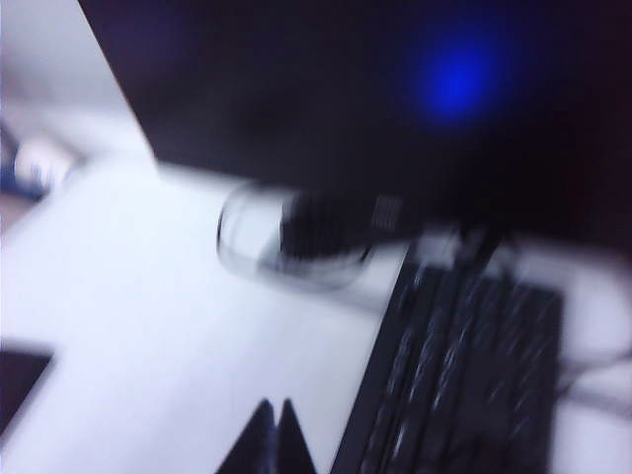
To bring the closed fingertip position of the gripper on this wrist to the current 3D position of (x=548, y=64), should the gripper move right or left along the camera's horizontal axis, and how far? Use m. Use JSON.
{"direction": "right", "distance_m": 0.138}

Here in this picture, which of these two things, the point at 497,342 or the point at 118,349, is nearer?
the point at 497,342

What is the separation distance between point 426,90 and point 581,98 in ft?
0.299

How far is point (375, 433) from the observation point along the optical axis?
0.344 m

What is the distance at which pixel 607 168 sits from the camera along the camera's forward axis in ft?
0.924

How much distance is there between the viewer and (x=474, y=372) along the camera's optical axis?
1.185ft

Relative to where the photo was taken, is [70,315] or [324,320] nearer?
[324,320]

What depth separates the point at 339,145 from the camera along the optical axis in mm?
368

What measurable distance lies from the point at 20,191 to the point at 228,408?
605 millimetres

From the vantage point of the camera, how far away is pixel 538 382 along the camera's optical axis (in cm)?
34.9

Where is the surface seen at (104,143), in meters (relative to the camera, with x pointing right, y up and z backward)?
(-0.335, 0.142, -0.696)

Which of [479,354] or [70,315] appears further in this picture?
[70,315]

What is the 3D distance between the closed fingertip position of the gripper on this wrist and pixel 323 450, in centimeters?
30.2

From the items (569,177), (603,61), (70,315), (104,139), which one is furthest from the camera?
(104,139)

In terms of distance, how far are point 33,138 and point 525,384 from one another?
31.65 inches

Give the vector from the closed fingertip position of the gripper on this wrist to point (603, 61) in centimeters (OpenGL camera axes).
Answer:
(16.1, 13.1, -14.7)

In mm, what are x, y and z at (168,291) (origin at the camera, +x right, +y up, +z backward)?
(-172, -63, -506)

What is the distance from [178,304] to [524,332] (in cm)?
34.6

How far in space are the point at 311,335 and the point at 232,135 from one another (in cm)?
20.6

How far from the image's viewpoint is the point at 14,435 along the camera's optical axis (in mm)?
408

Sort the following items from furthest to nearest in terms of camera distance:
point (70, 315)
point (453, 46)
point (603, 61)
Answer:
point (70, 315) → point (453, 46) → point (603, 61)

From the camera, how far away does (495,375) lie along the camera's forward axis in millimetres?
357

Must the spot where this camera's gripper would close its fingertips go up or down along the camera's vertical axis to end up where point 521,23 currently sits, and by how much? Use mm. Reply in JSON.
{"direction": "up", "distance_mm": 154}

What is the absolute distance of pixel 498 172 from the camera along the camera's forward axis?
0.318 metres

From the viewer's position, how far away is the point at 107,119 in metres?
0.656

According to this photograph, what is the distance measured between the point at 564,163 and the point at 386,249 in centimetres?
21.4

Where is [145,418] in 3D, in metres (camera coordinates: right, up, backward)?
(-0.158, -0.164, -0.406)
